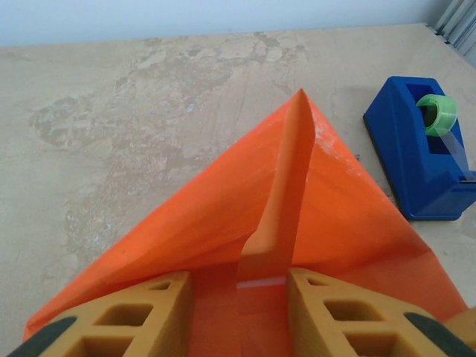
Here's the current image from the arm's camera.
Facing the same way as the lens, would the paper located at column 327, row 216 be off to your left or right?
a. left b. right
b
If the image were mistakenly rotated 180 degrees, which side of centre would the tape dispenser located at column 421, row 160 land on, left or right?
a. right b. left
b
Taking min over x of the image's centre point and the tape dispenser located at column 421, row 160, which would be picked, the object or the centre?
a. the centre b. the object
a
